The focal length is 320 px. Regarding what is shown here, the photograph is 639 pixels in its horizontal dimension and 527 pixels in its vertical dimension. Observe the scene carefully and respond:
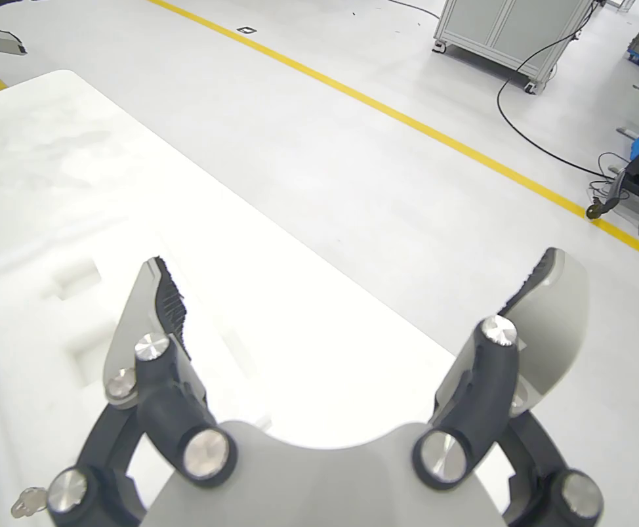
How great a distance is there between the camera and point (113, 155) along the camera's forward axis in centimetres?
48.3

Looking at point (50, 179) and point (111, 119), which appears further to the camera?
point (111, 119)

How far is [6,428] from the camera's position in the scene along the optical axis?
292 mm

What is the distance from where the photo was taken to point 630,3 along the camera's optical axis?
14.037 feet

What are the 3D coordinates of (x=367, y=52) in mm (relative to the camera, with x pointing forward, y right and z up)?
(2217, 337, 1588)

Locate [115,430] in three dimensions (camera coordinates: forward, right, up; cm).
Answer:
(8.3, -5.3, -4.3)

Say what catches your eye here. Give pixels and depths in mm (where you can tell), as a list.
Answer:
- foam tray (14, 279): 327 mm
- key (28, 502)

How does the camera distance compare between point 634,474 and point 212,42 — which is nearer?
point 634,474

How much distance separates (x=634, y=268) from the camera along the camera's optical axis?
4.295ft

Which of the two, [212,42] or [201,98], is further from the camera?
[212,42]

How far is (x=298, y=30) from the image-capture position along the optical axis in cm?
229.9

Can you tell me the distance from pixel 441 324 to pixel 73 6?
3.414 metres

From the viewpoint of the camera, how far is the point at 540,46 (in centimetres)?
201.9

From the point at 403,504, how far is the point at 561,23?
2.991 metres

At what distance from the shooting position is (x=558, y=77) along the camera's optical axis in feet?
8.339

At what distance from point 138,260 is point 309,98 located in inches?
66.59

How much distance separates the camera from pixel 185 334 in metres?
0.322

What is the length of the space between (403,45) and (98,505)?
3.048 m
